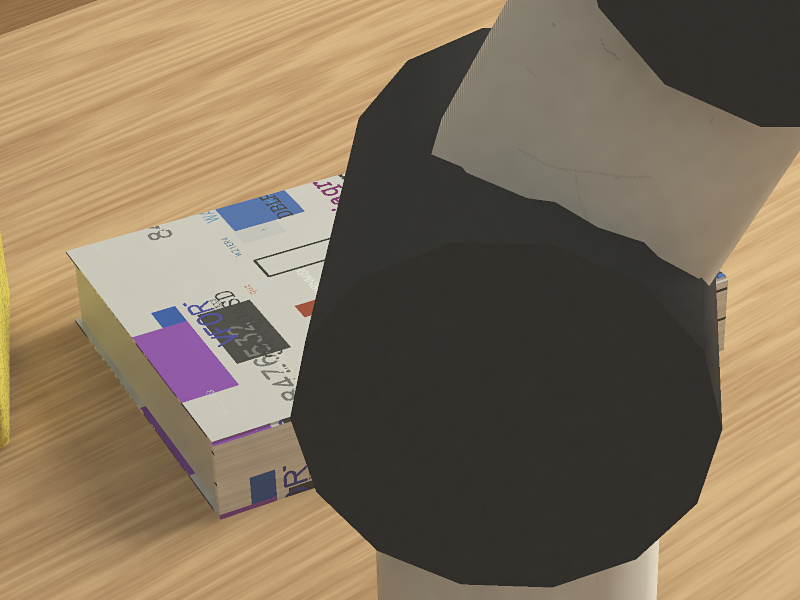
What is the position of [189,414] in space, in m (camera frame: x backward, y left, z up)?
(-0.649, 0.063, -0.034)

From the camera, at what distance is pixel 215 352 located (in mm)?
675

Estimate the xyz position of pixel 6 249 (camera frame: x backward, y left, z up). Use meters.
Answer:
(-0.785, 0.141, 0.018)

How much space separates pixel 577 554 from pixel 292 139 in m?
0.452

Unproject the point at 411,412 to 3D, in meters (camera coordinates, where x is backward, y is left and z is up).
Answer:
(-0.402, -0.002, -0.021)

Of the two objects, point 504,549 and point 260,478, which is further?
point 260,478

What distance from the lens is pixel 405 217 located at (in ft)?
1.306

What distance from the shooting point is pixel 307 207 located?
74.8cm

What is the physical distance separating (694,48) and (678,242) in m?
0.050

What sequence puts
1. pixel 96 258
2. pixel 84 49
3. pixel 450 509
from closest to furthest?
pixel 450 509 → pixel 96 258 → pixel 84 49

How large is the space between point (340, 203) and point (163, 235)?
0.307 m

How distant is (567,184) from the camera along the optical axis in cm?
38.9

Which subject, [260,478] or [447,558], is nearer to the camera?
[447,558]

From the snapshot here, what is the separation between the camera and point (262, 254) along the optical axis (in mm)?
723

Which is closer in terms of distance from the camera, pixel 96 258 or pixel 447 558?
pixel 447 558

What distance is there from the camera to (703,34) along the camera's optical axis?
1.164 ft

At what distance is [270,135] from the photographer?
851mm

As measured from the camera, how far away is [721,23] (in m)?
0.353

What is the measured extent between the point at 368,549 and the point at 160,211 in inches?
8.39

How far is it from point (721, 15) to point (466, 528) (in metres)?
0.116

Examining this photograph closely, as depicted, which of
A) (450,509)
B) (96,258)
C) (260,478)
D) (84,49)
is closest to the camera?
(450,509)

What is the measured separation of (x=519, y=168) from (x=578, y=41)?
2.7 cm

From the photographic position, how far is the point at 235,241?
0.730m
